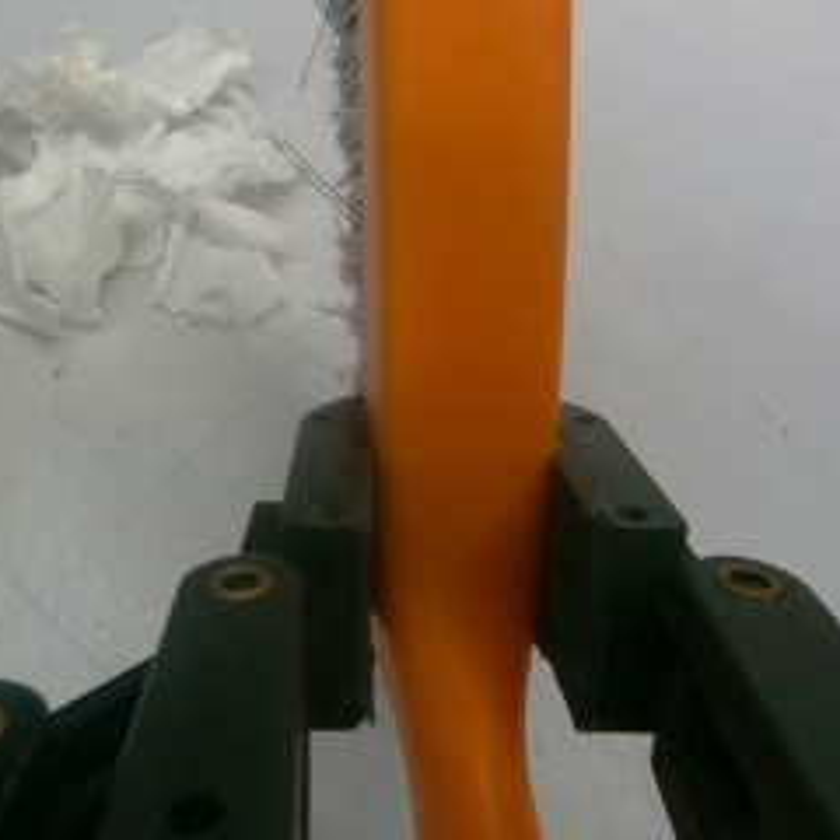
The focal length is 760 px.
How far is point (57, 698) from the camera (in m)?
0.158
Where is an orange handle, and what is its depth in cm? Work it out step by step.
Pixel: (467, 89)
Edges: (372, 420), (554, 420)
Size in pixels = 554 - 372 = 182 px
Actual size ≈ 2.1 cm
Distance = focal length · actual size / size in pixels = 760 · 2.1 / 182 = 8.8 cm
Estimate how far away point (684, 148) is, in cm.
25.6
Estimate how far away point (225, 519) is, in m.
0.181
